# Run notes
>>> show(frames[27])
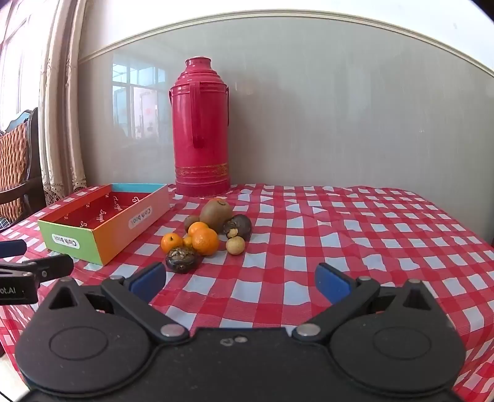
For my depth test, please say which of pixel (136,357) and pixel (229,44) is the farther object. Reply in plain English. Of pixel (136,357) and pixel (229,44), the more distant from the viewpoint is pixel (229,44).
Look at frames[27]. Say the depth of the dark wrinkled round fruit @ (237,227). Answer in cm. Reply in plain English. The photo places the dark wrinkled round fruit @ (237,227) at a depth of 34.6 centimeters.
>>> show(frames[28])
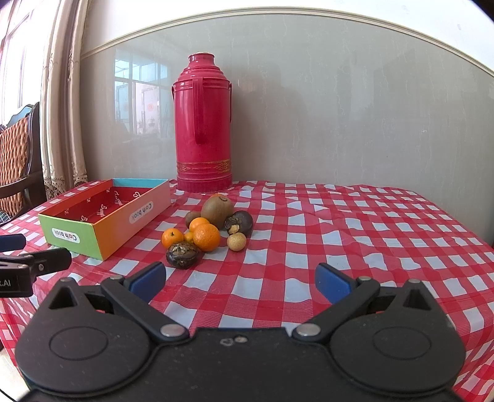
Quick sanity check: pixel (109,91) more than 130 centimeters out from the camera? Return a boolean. false
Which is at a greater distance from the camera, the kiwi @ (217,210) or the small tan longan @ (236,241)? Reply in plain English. Of the kiwi @ (217,210) and the small tan longan @ (236,241), the more distant from the viewpoint is the kiwi.
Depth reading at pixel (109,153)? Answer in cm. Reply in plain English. The z-distance from the camera to pixel (109,153) is 73.7 centimeters.
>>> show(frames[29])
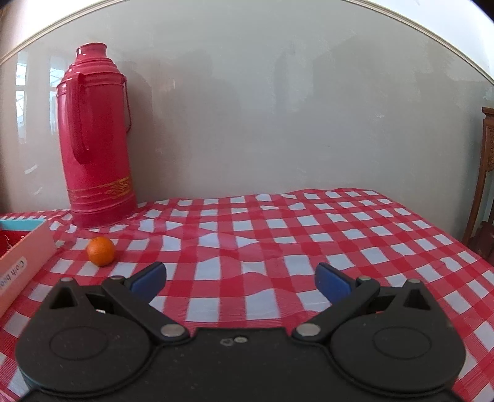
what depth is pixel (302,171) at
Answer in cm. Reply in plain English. From where the picture was taken, pixel (302,171) is about 52.0 centimeters away.
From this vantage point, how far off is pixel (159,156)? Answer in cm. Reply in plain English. The photo places pixel (159,156) at a depth of 48.1 centimeters.
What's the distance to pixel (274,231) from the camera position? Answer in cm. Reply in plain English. From the lens, pixel (274,231) is about 34.6 centimeters away.
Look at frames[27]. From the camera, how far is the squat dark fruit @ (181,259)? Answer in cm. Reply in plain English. In camera coordinates, the squat dark fruit @ (181,259) has a depth of 26.8 centimeters.
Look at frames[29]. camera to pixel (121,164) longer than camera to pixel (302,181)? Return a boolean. false
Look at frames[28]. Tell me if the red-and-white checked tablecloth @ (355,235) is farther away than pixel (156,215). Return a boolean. false
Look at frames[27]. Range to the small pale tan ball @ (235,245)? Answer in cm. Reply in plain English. The distance from the camera to the small pale tan ball @ (235,245) is 30.5 centimeters.
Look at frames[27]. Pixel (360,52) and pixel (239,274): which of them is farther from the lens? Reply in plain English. Of the two, pixel (360,52) and pixel (239,274), the farther is pixel (360,52).
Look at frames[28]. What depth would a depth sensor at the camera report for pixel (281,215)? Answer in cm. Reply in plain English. The scene depth at pixel (281,215) is 42.6 centimeters.
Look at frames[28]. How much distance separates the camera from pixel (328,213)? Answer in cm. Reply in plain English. The estimated depth of pixel (328,213) from the camera is 41.1 centimeters.
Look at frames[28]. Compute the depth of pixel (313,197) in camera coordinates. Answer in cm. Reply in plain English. Measured from the camera, pixel (313,197) is 52.1 centimeters away.
